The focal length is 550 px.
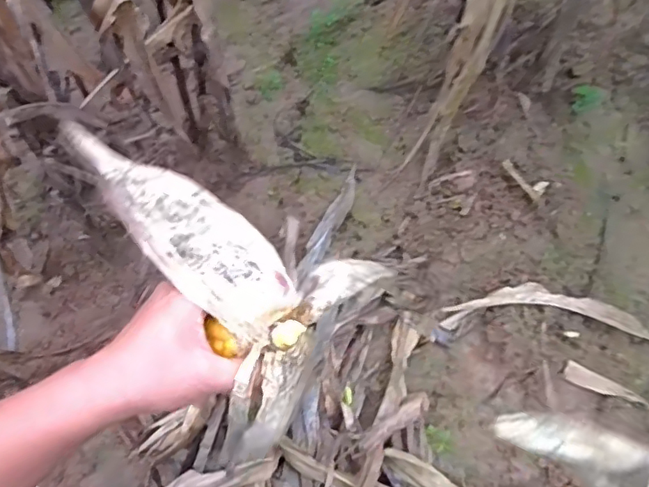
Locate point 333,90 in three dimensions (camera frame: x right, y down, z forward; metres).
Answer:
(0.024, -0.531, 1.928)

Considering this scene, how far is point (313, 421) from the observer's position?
4.555ft

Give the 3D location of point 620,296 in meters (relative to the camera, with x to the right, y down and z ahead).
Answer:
(0.934, 0.168, 1.899)

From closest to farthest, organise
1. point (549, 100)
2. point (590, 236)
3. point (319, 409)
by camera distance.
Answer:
point (319, 409) → point (590, 236) → point (549, 100)

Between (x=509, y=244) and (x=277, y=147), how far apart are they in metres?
0.796

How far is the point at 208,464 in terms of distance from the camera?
4.209 ft

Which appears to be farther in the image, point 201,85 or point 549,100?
point 549,100

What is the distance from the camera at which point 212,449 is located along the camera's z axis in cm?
130.0

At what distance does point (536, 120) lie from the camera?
2.094m

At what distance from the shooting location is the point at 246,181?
68.76 inches

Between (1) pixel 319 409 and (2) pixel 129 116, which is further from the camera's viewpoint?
(1) pixel 319 409

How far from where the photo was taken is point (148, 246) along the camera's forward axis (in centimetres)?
32.6

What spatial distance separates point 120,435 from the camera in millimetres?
1349

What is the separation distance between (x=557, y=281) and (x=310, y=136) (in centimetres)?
89.5

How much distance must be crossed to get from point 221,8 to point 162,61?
84.6cm

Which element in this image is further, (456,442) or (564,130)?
(564,130)

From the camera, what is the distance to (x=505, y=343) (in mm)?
1569

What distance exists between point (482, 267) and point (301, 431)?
0.703m

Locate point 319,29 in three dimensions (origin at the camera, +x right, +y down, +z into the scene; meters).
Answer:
(-0.027, -0.845, 2.189)

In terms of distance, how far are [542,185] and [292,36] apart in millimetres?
1070

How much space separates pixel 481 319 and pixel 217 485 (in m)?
0.831

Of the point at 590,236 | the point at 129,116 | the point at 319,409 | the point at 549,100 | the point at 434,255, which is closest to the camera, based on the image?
the point at 129,116

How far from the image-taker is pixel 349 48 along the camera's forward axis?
212.6 cm
